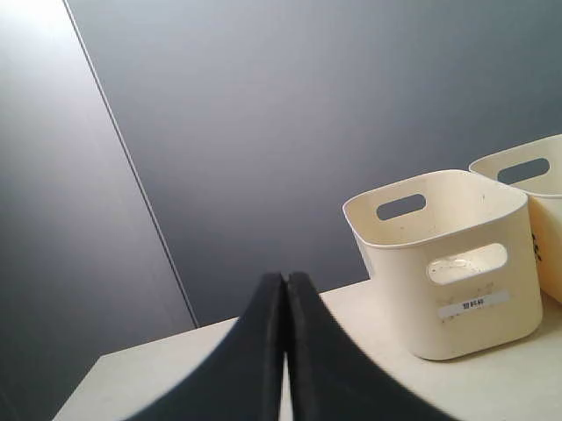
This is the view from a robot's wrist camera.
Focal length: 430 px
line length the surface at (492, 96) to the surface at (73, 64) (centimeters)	82.9
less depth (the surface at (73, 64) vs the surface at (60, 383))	surface at (73, 64)
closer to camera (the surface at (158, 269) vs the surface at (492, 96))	surface at (492, 96)
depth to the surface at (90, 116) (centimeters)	90.1
